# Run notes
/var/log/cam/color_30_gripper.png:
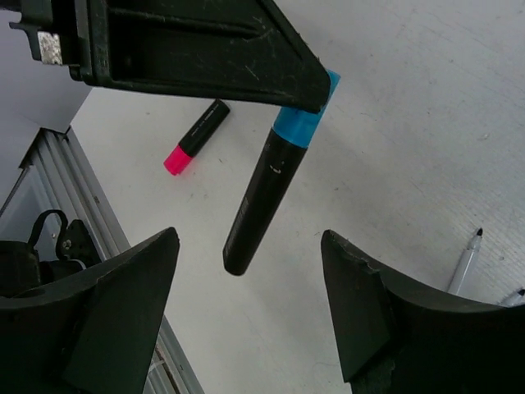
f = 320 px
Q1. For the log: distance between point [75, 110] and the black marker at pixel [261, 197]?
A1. 601 millimetres

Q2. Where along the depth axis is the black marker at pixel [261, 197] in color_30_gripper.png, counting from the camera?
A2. 141 millimetres

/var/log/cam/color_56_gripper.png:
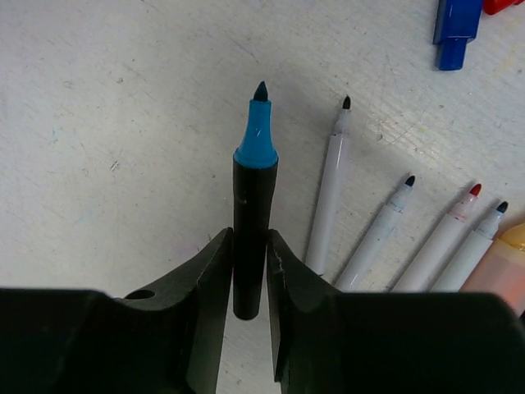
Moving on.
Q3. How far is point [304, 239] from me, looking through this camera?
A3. 164 millimetres

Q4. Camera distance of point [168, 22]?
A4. 154 millimetres

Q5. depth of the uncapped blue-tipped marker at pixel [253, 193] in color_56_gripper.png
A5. 111 millimetres

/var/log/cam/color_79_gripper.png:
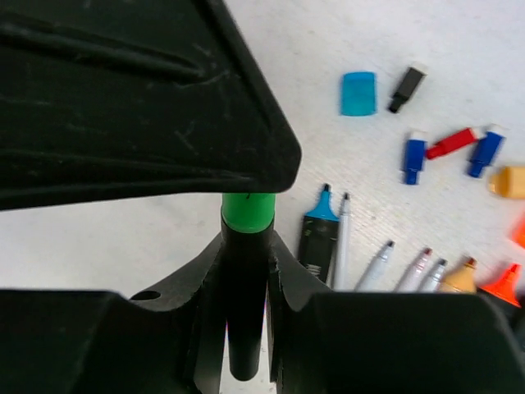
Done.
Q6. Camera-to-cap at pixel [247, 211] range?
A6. 100 millimetres

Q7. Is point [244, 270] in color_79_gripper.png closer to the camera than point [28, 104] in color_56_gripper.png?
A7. yep

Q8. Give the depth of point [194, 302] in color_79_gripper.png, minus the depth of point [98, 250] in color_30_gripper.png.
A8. -392 millimetres

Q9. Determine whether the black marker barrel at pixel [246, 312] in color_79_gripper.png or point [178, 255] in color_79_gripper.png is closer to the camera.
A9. the black marker barrel at pixel [246, 312] in color_79_gripper.png

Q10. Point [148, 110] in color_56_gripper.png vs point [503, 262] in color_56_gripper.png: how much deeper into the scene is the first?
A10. 30 millimetres

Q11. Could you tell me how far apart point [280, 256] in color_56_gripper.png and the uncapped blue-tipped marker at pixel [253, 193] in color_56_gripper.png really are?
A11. 23 millimetres

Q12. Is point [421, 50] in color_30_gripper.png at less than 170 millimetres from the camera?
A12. nope

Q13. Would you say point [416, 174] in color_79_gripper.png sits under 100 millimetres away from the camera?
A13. nope

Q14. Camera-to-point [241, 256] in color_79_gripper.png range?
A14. 110 millimetres

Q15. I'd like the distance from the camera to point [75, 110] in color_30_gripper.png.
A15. 597 millimetres

